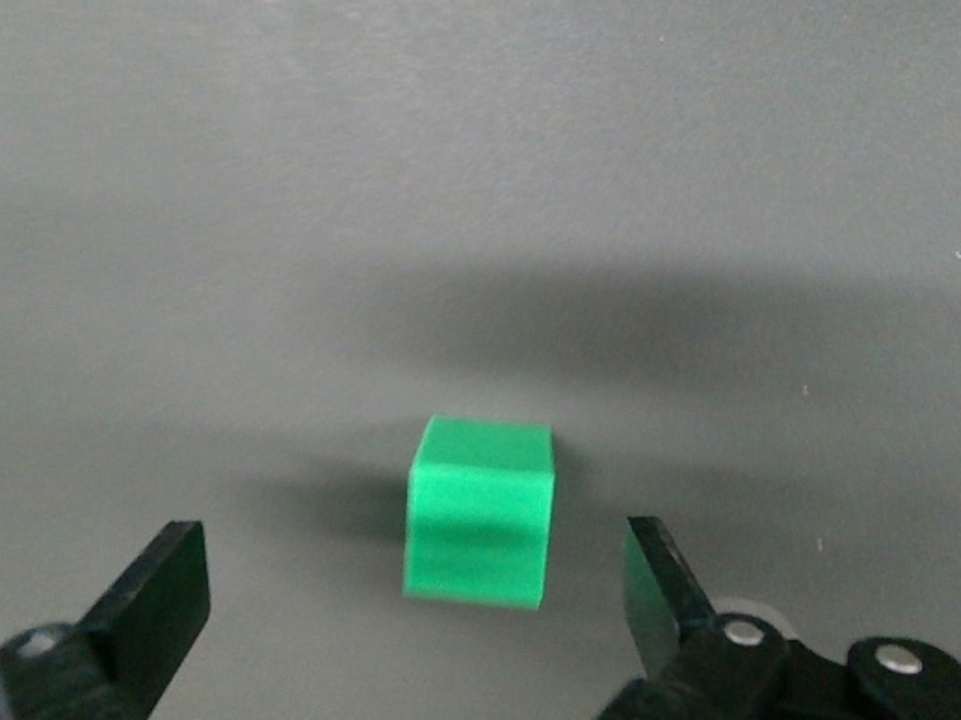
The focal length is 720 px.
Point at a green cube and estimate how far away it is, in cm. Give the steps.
Location: (484, 477)
Edges: (470, 602), (487, 422)
Size in pixels = sqrt((487 - 470)^2 + (602 - 422)^2) = 181 px
Physical size ≈ 4.6 cm
Distance from the camera = focal length * physical size / size in pixels = 720 * 4.6 / 181 = 18.3 cm
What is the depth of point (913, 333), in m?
0.188
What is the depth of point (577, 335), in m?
0.197
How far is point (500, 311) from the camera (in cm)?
19.7
